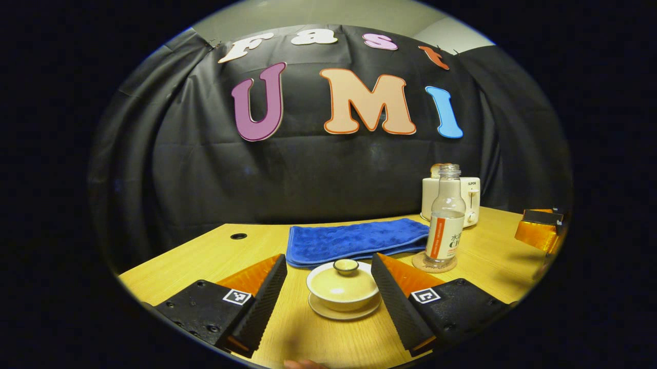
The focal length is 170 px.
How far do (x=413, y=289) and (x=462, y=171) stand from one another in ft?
2.29

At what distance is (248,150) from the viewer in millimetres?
521

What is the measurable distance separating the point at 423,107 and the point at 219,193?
2.908ft

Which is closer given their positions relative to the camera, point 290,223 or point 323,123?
point 323,123

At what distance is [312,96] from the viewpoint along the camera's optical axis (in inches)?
18.84

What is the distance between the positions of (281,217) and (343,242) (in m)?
0.31

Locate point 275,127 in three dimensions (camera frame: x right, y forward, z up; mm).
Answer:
(-162, 464, 214)

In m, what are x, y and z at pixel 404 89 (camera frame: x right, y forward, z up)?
(0.308, 0.489, 0.446)

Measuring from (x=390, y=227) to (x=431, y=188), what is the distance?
0.23 metres

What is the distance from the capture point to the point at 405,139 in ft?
1.69

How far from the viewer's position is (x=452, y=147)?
51.6 cm

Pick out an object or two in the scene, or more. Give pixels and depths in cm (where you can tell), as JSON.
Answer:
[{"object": "lid", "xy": [345, 267], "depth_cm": 14.5}, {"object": "wooden table", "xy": [493, 261]}, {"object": "lidded teacup", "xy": [343, 289], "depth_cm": 12.6}, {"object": "folded blue towel", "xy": [353, 239], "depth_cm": 32.7}]

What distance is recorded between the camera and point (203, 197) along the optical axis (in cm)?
50.2

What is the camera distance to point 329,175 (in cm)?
53.4

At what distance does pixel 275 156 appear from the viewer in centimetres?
52.1

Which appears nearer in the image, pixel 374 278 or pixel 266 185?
pixel 374 278

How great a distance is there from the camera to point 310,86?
47.1 cm
